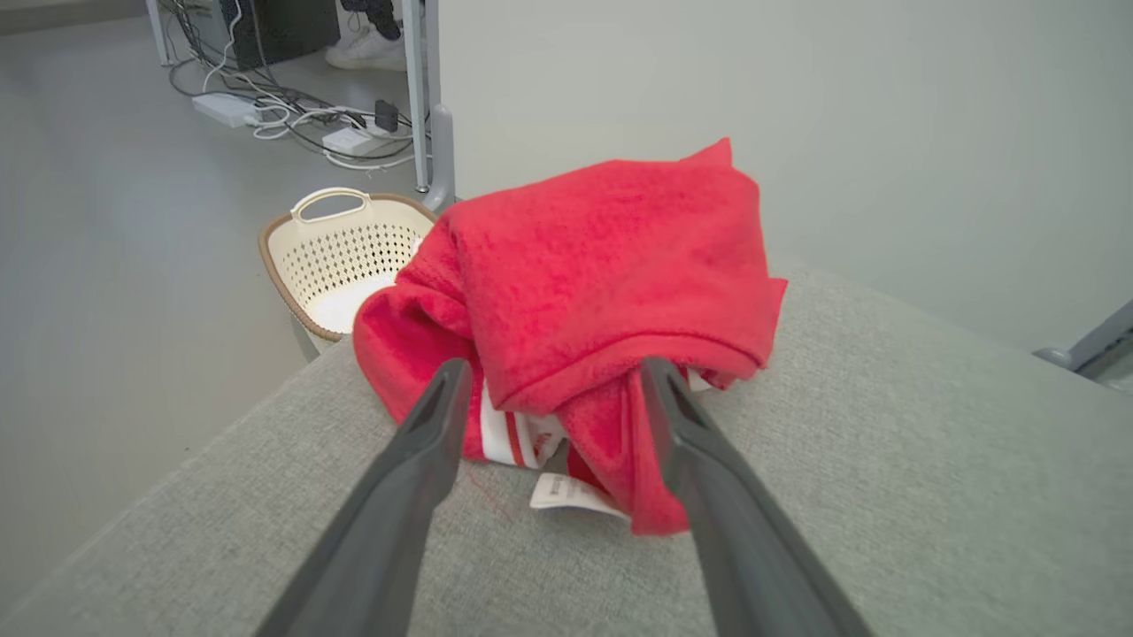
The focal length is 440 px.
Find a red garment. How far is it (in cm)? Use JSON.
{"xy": [580, 272], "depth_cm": 13.8}
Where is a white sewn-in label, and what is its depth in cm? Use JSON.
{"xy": [560, 489], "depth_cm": 12.9}
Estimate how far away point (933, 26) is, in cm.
40.6
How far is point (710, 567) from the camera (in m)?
0.07
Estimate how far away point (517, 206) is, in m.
0.16
